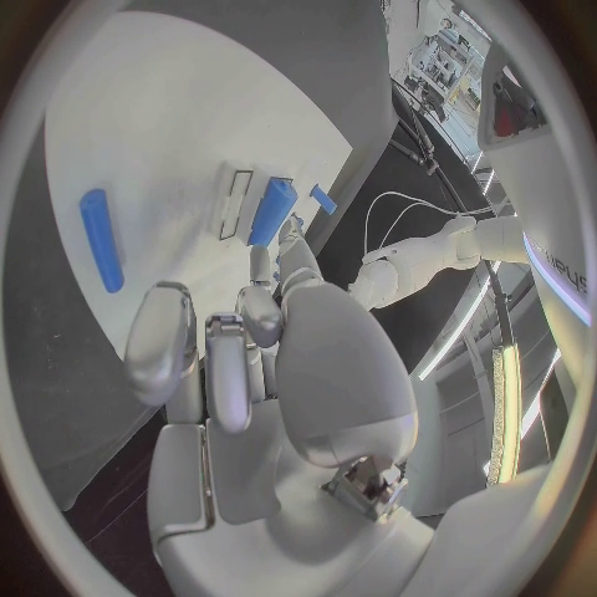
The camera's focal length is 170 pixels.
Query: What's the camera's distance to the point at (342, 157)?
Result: 27.0 centimeters
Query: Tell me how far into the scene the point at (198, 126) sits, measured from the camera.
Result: 6.9 centimeters
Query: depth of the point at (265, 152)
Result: 12.9 centimeters
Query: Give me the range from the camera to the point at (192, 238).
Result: 12.5 centimeters
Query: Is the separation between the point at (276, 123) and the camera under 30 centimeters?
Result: Yes
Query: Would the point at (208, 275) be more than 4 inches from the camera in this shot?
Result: Yes
